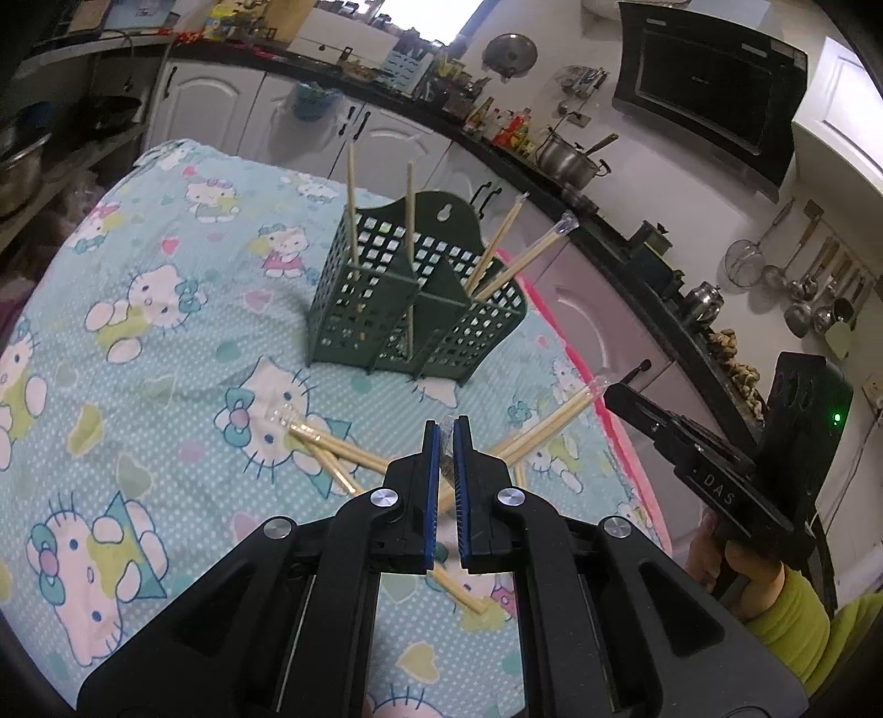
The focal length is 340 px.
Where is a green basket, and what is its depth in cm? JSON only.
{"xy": [360, 305], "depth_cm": 25.3}
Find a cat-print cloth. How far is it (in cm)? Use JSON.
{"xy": [158, 345], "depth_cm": 20.1}
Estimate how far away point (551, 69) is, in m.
1.417
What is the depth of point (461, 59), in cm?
134.1
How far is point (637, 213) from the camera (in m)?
1.124
